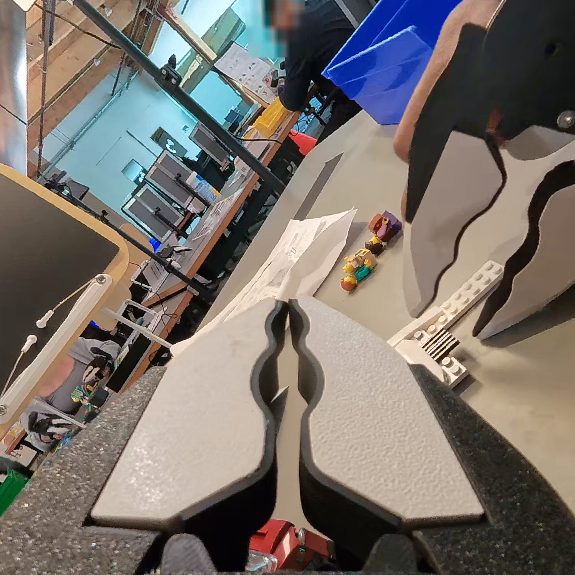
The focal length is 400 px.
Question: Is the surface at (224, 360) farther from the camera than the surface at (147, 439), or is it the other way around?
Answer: the surface at (224, 360)

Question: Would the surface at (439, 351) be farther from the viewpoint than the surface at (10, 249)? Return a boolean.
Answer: false

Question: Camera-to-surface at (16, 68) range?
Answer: 3648 mm

